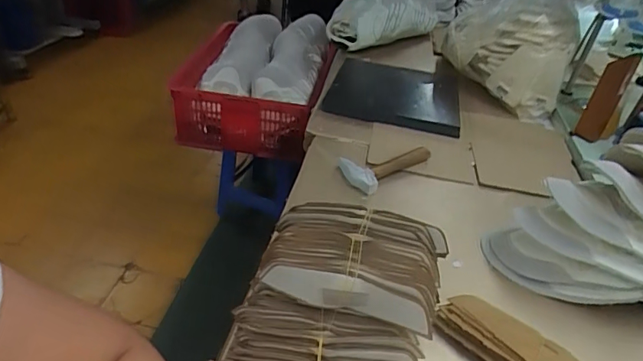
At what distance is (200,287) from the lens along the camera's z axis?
1845 mm

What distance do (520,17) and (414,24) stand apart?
1.251 ft

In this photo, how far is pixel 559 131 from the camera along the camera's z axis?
1077mm

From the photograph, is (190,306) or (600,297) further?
(190,306)

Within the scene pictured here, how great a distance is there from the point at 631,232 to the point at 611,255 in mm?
37

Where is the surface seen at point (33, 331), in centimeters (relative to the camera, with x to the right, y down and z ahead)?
(-16.4, 8.6, 26.6)

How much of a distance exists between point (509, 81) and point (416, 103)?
8.54 inches

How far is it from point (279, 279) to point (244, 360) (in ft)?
0.287

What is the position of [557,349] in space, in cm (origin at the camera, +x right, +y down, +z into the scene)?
(26.5, 19.0, 52.5)

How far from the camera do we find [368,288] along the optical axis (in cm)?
48.2

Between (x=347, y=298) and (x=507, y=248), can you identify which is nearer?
(x=347, y=298)

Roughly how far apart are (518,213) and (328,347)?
0.382 metres

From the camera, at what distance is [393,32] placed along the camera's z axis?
4.496 ft

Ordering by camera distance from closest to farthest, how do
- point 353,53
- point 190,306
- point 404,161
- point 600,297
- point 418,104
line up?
1. point 600,297
2. point 404,161
3. point 418,104
4. point 353,53
5. point 190,306

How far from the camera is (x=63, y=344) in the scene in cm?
27.8

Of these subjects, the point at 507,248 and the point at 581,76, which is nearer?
the point at 507,248

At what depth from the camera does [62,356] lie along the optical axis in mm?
274

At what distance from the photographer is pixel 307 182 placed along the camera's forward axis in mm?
918

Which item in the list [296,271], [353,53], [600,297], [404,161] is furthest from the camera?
[353,53]

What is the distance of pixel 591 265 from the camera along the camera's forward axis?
1.996 feet

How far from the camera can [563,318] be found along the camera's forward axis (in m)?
0.619

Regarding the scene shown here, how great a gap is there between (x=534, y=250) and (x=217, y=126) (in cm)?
91.6

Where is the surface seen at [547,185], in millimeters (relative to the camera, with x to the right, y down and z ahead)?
(306, 7, 632)
